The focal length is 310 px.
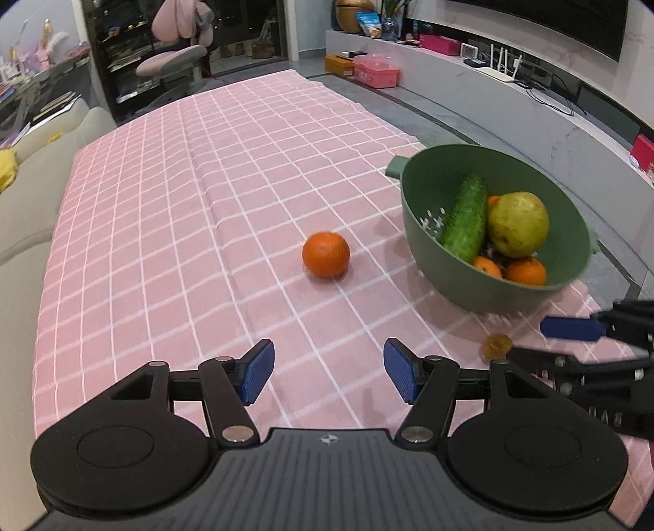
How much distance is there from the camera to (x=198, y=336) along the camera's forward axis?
25.2 cm

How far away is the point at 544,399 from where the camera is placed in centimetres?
6.2

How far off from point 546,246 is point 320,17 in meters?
2.898

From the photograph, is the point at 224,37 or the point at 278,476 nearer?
the point at 278,476

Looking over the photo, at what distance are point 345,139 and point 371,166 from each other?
8.9cm

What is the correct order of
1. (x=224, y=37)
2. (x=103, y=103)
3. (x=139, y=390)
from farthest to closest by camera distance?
(x=224, y=37)
(x=103, y=103)
(x=139, y=390)

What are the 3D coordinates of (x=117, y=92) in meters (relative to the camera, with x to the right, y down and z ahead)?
(-1.719, -1.447, 1.691)

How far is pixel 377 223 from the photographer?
336mm

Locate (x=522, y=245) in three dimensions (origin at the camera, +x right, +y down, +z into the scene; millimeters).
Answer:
(177, -23, 234)

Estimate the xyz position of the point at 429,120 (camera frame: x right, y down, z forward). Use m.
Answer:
(0.534, -0.793, 1.400)

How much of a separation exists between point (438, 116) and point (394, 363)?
1.685m

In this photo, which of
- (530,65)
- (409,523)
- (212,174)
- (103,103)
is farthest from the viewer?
(103,103)

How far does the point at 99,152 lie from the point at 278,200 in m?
0.548

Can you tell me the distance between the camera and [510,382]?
0.082m

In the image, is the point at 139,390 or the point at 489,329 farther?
the point at 489,329

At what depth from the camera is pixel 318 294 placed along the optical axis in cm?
28.0

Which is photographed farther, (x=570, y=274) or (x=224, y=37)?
(x=224, y=37)

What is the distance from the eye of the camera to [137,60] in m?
1.523

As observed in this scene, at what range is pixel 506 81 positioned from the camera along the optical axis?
3.648ft

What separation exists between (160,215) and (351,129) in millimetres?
339

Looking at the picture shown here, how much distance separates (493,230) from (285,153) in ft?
1.049

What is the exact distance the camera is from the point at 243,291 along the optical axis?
0.282m

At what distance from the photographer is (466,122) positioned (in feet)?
4.612
